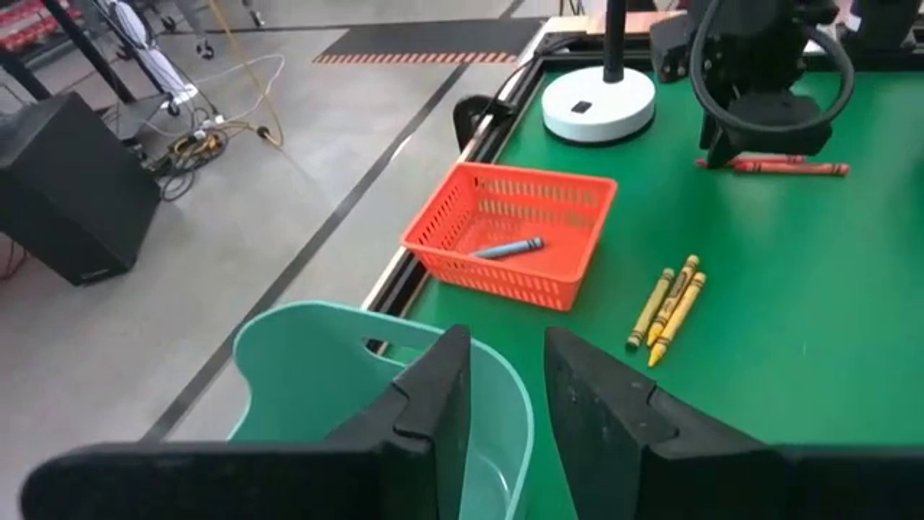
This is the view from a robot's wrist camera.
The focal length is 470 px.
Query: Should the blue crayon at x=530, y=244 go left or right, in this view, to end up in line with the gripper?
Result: Left
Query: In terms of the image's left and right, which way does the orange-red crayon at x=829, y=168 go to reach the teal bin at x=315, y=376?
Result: Left
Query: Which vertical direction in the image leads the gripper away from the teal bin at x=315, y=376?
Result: Up
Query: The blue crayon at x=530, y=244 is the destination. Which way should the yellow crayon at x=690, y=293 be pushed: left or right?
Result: Left
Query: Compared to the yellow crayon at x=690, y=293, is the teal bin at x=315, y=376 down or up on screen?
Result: Down
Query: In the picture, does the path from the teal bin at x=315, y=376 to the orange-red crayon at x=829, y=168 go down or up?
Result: Up
